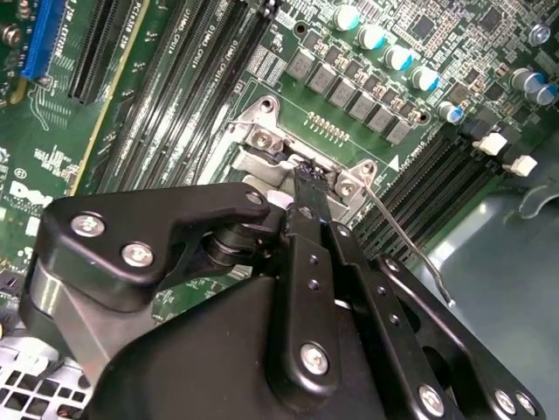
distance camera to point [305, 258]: 9.2 centimeters.
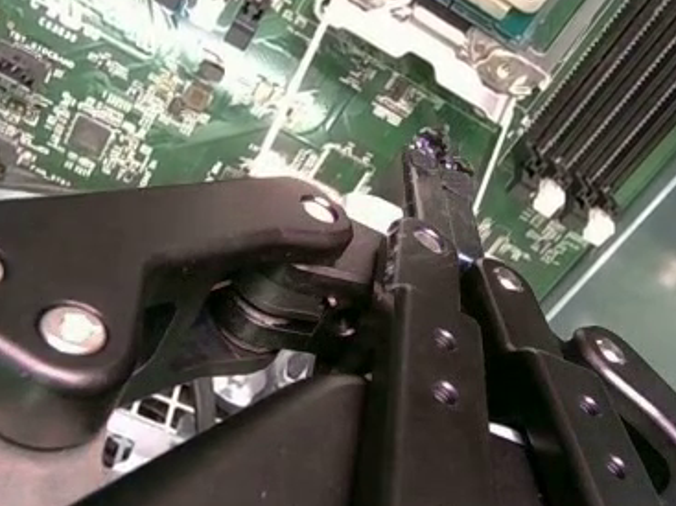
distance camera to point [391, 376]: 8.5 centimeters.
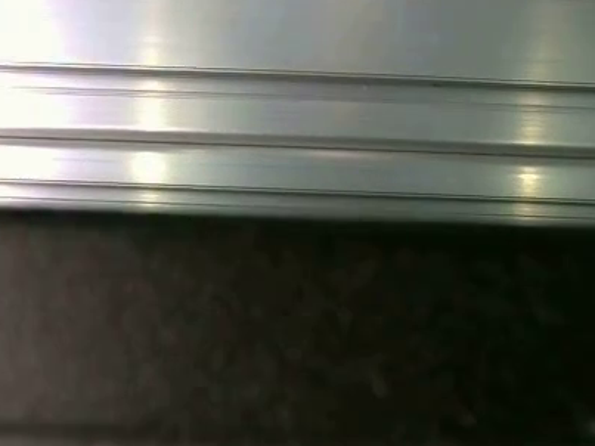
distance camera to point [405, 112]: 20.6 centimeters.
